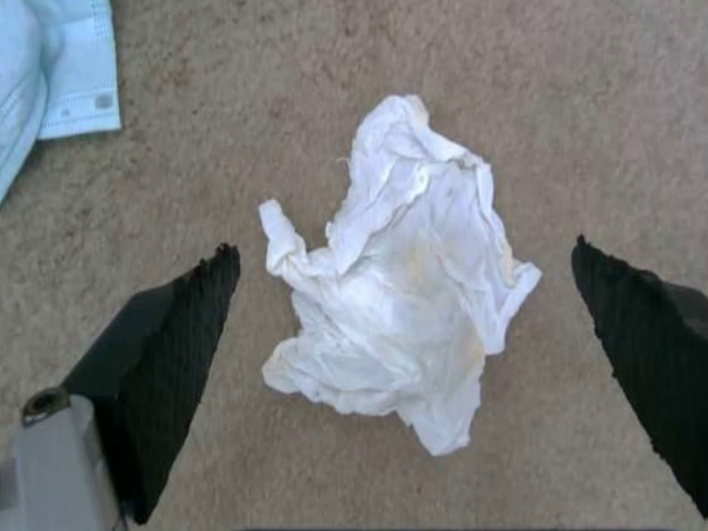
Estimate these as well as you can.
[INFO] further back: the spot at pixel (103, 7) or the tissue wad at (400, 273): the spot at pixel (103, 7)
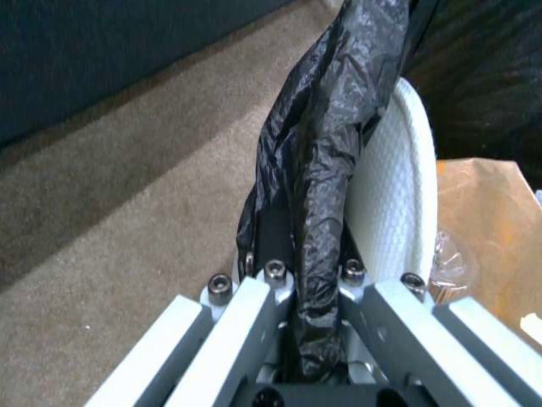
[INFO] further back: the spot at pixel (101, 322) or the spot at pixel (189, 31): the spot at pixel (101, 322)
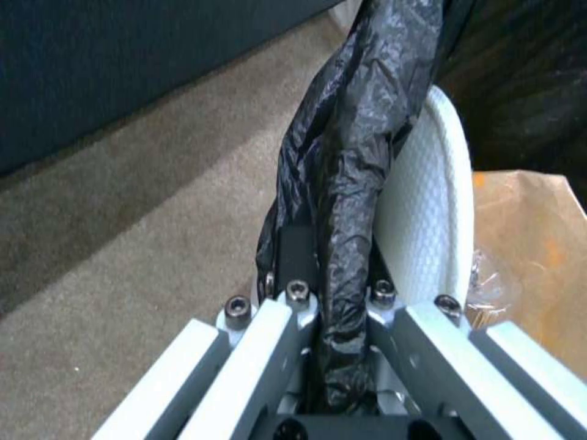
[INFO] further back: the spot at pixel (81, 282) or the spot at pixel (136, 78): the spot at pixel (81, 282)
